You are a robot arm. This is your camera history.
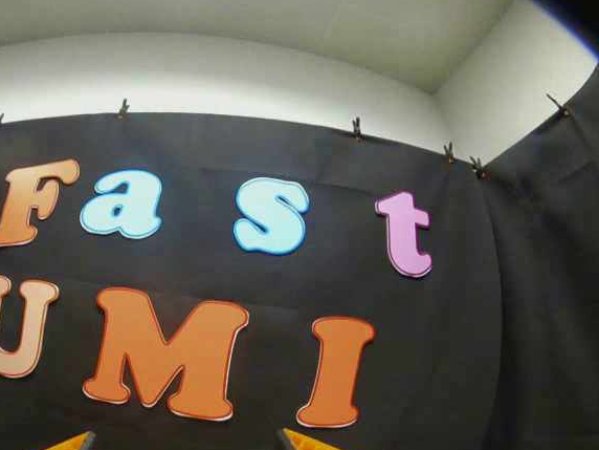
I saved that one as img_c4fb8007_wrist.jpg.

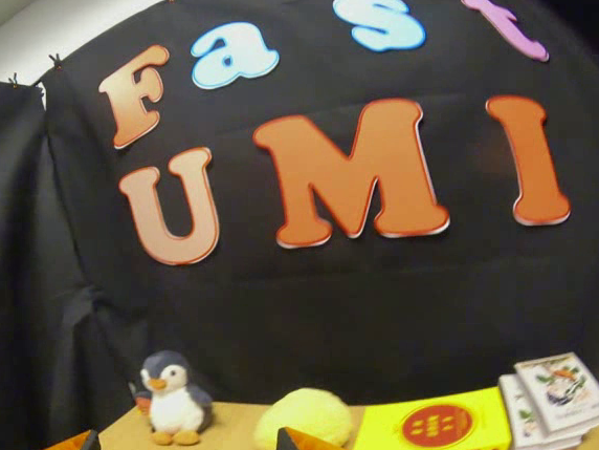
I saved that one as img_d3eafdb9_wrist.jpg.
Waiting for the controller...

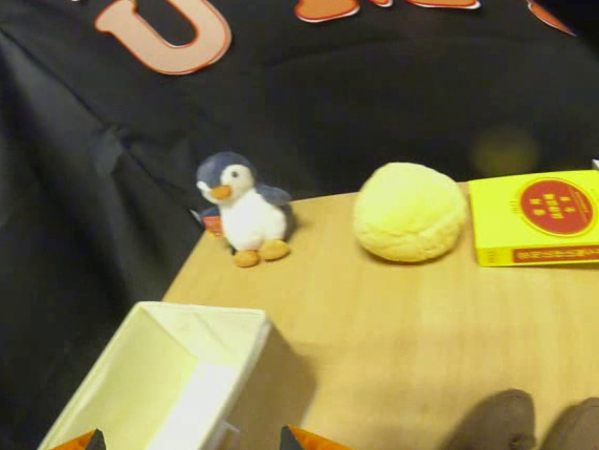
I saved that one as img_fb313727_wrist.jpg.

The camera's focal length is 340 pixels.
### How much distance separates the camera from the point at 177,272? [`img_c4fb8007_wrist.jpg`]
Roughly 80.9 cm from the viewpoint.

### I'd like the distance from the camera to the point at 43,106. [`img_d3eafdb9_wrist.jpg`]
Its depth is about 114.8 cm.

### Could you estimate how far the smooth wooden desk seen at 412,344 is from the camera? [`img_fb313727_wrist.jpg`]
It's about 39.6 cm away.

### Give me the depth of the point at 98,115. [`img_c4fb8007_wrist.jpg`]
Close to 109.9 cm.

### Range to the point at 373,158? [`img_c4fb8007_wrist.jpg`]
Depth: 116.6 cm.

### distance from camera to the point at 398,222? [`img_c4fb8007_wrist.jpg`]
The depth is 103.8 cm.

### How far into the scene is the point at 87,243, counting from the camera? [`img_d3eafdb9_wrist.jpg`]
Roughly 101.6 cm.

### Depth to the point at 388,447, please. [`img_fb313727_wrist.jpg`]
It's roughly 29.1 cm from the lens.

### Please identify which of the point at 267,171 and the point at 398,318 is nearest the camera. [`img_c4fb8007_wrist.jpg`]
The point at 398,318 is nearer the lens.

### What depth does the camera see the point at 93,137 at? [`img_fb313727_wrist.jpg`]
I'd say 88.7 cm.

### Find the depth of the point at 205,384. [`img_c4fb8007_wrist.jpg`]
That's 67.6 cm.

